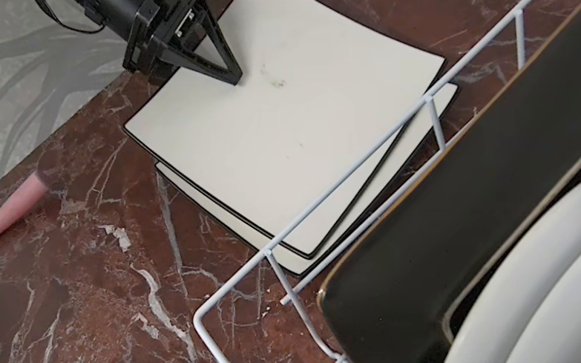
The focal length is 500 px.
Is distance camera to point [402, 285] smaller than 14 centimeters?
no
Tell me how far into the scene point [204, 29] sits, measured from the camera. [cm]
48.7 centimeters
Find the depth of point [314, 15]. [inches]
21.3 inches
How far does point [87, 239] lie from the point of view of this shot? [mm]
518 millimeters
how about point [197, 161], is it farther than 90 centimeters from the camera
no
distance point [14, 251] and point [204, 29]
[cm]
31.7 centimeters
